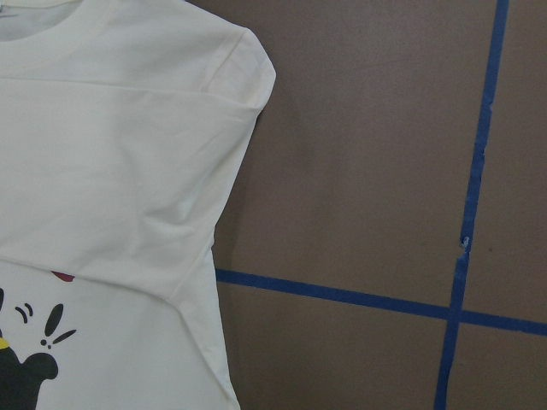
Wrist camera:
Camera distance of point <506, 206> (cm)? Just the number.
32.2
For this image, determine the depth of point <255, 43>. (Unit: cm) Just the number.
32.2
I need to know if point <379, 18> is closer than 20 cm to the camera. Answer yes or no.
no
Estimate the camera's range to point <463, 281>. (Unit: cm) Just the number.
31.9
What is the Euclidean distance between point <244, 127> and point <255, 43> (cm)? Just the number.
7.0
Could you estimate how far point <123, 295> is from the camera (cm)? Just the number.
31.0
